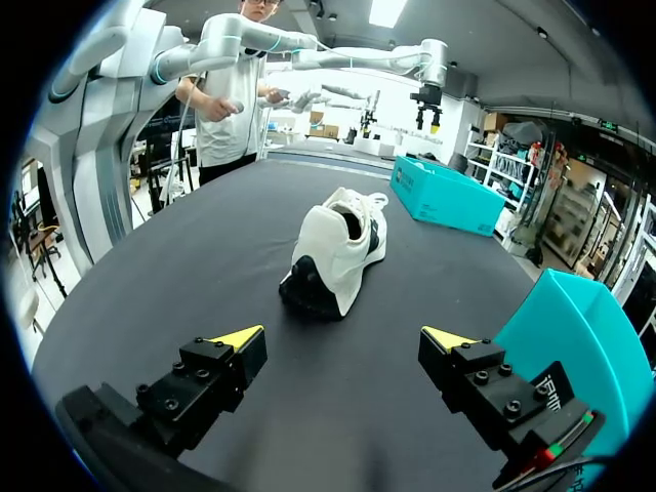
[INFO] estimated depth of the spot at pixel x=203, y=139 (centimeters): 67
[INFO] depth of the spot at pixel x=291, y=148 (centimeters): 156
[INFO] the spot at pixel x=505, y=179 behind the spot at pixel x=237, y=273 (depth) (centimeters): 254
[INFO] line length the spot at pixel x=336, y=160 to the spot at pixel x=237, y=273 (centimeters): 124
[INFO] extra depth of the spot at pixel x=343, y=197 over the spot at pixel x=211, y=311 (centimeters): 7
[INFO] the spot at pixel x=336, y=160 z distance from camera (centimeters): 133
